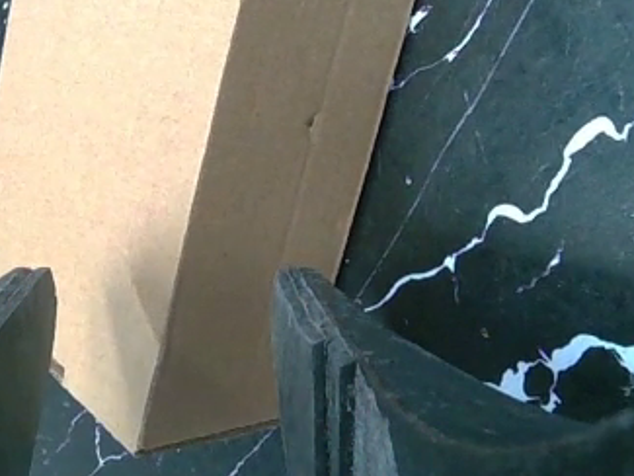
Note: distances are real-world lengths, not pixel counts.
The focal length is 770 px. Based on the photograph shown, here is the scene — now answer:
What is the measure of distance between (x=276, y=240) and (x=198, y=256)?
0.070ft

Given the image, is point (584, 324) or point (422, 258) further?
point (422, 258)

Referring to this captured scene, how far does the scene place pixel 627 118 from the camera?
0.483 feet

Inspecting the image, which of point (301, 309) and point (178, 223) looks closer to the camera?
point (301, 309)

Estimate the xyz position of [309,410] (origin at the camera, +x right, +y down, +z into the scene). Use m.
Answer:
(-0.001, 0.023, 0.105)

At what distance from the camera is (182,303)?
0.508 feet

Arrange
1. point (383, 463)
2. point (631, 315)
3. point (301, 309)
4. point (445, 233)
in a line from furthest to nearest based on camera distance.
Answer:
point (445, 233), point (631, 315), point (301, 309), point (383, 463)

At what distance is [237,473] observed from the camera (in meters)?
0.216

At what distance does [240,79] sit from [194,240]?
0.033 metres

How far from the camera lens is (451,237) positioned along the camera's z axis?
17.1 cm

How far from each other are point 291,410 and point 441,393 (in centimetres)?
4.1

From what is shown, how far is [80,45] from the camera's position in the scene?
0.172 m

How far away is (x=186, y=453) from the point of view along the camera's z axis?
9.11 inches

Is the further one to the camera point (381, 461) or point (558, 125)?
point (558, 125)

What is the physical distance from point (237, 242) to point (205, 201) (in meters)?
0.014

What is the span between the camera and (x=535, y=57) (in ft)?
0.517

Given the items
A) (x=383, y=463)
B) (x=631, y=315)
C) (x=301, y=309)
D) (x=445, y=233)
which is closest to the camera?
(x=383, y=463)

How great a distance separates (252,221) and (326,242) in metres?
0.026

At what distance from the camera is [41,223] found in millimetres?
185

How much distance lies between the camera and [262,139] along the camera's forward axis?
15.5cm

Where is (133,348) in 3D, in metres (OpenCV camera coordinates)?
(-0.039, 0.023, 0.161)

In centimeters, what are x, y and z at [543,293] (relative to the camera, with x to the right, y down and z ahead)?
(4.3, 1.1, 15.8)

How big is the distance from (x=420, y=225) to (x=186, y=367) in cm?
6.0
